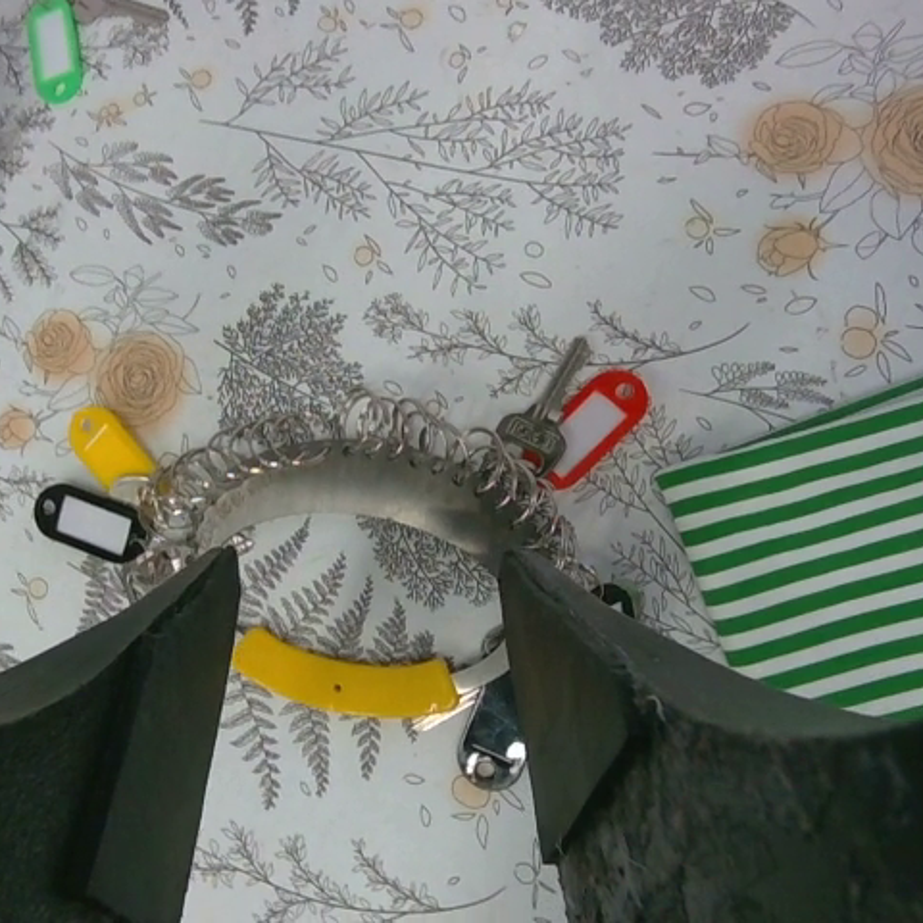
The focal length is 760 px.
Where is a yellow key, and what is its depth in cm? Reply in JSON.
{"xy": [104, 443], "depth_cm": 28.7}
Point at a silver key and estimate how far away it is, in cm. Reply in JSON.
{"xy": [531, 431], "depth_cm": 25.8}
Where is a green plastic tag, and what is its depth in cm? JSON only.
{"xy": [56, 43], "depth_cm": 32.0}
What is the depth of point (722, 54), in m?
0.262
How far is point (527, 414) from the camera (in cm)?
26.0
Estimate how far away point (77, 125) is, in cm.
31.6
